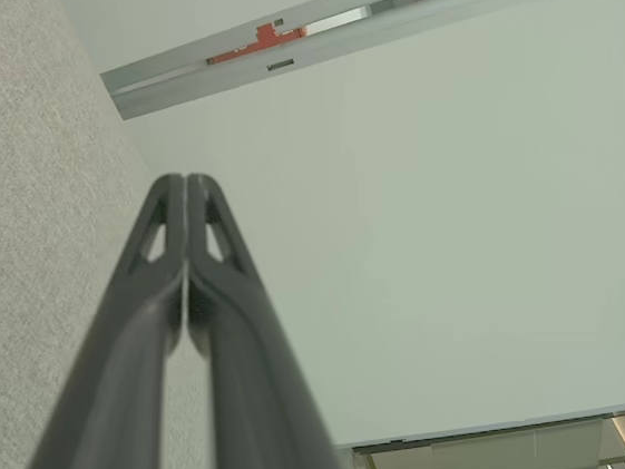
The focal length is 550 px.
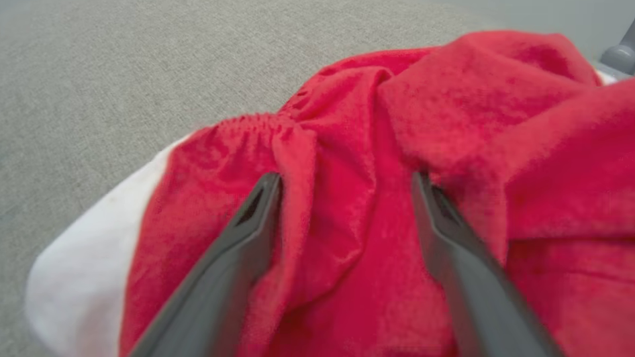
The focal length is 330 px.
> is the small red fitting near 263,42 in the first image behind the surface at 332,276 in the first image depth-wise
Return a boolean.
false
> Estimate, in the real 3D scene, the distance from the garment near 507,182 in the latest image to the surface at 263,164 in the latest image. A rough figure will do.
0.07 metres
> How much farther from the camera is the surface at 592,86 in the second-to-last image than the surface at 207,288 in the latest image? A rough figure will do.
0.71 metres
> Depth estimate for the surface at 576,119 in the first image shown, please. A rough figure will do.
0.81 metres
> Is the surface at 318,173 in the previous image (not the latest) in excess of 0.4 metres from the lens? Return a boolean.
true
